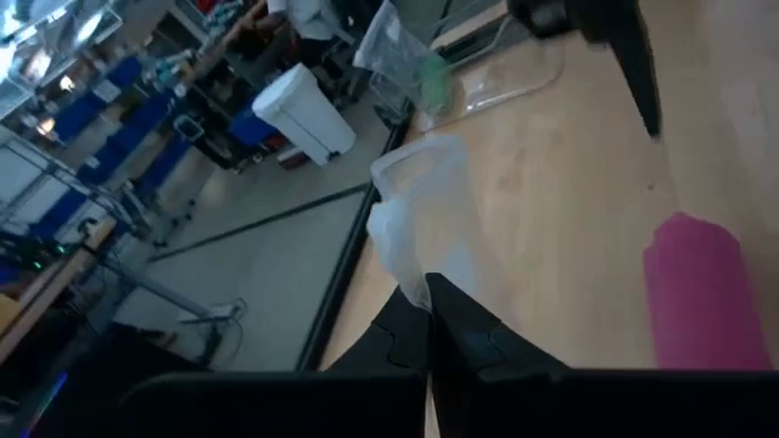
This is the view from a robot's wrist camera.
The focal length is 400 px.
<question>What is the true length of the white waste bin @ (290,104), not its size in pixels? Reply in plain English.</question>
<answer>I'd put the white waste bin @ (290,104) at 59 centimeters.</answer>
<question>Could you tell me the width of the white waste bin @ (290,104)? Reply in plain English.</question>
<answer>About 36 centimeters.</answer>
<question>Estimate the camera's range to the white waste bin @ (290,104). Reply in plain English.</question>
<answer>The camera is 245 centimeters from the white waste bin @ (290,104).</answer>
